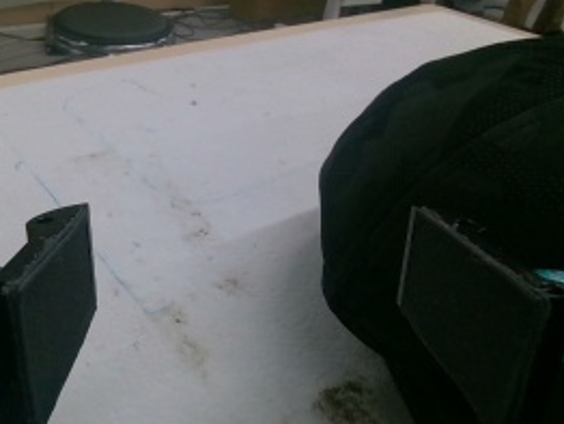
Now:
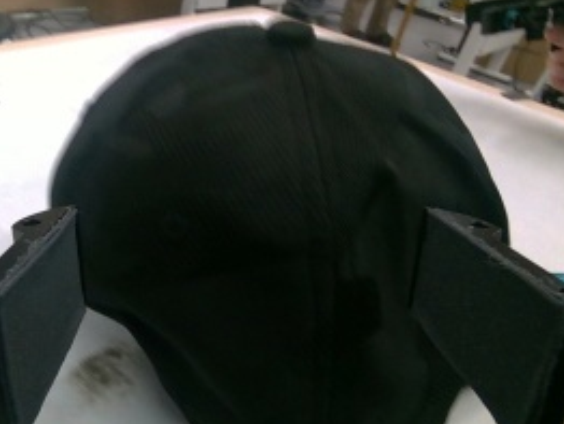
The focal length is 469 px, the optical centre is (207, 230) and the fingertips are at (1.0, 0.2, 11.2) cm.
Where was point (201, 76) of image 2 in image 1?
[549, 100]
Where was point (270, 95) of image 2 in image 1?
out of view
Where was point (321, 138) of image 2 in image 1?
out of view
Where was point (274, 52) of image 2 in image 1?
out of view
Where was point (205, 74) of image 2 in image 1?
[555, 98]
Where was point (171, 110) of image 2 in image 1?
[523, 143]
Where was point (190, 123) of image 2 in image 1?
[556, 159]
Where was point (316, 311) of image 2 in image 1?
out of view
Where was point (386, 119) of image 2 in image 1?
out of view
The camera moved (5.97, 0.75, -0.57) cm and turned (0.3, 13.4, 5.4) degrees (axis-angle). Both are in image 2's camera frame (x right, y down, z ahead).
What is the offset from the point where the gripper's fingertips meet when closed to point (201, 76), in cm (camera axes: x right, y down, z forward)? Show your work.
Match in image 1: (549, 100)
Lens distortion: small
Corrected for the turn = (549, 100) rotated by (-0.3, -13.4, -5.4) degrees = (392, 95)
Disparity in x = 392 - 201 = 191 px
Pixels from centre = 392 - 207 = 185 px
Depth = (focal length × move right - pixels from centre × move ahead) / disparity = (469 × 5.97 - 185 × (-0.57)) / 191 = (2799.93 - (-105.45)) / 191 = 2905.38 / 191 = 15.2 cm
Right of the camera = (x - centre x) × depth / focal length = (201 - 207) × 15.2 / 469 = -0.2 cm
Down from the camera = (y - centre y) × depth / focal length = (76 - 230) × 15.2 / 469 = -5.0 cm
From the fingertips = (right, down, depth) - fingertips = (-0.2, -5.0, 15.2) - (1.0, 0.2, 11.2) = (-1.2, -5.2, 4.0) cm
If I closed now, would that point be between the fingertips? no
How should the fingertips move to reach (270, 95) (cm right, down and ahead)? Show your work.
Match in image 1: out of view, so can't triangulate
Depth by eye ≈ 14.0 cm
Right of the camera = (x - centre x) × depth / focal length = (270 - 207) × 14.0 / 469 = 1.9 cm
Down from the camera = (y - centre y) × depth / focal length = (95 - 230) × 14.0 / 469 = -4.0 cm
From the fingertips = (right, down, depth) - fingertips = (1.9, -4.0, 14.0) - (1.0, 0.2, 11.2) = (0.9, -4.2, 2.8) cm
If I closed now, would that point be between the fingertips? no
